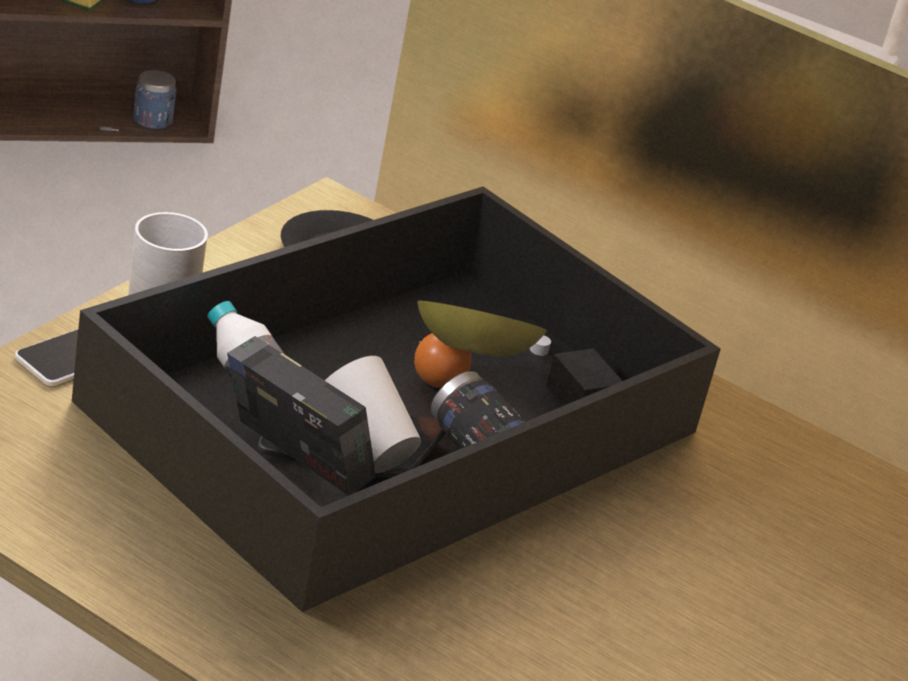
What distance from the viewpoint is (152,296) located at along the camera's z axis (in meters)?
2.231

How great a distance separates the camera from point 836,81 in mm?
2453

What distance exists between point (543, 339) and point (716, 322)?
0.304 metres

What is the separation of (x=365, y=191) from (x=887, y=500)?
1.923 metres

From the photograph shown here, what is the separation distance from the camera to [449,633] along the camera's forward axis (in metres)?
2.041

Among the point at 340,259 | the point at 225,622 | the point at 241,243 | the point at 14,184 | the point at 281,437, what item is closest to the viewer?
the point at 225,622

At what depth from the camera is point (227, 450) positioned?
2047mm

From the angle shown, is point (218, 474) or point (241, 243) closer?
point (218, 474)

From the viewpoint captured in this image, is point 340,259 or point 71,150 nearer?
point 340,259

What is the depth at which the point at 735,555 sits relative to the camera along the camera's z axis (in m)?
2.230

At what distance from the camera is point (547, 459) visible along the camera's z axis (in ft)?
7.234

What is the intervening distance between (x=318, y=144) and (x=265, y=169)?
0.170 metres

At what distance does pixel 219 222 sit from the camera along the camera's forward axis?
3.903 meters

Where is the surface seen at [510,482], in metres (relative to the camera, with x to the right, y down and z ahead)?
(0.060, 0.150, 2.176)

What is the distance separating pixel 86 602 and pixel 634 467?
66.6 centimetres

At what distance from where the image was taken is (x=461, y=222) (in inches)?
100.48

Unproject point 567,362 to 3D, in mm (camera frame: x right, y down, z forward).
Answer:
(133, 25, 2397)
